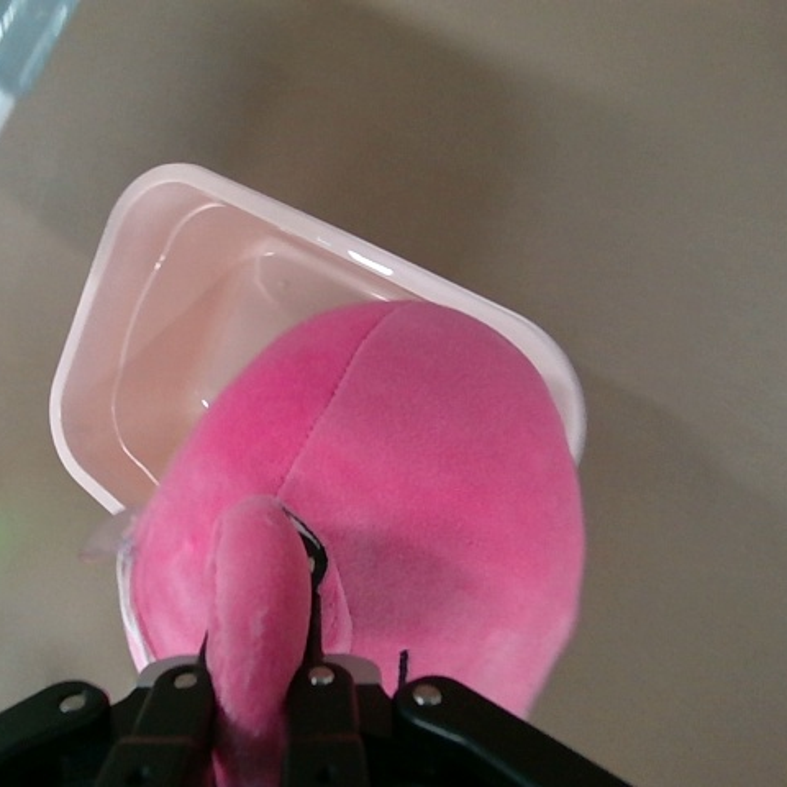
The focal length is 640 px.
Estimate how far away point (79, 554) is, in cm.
66.0
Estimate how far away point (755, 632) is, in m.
0.380
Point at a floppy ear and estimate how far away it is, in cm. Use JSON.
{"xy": [258, 564], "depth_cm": 12.8}
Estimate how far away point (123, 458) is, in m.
0.494
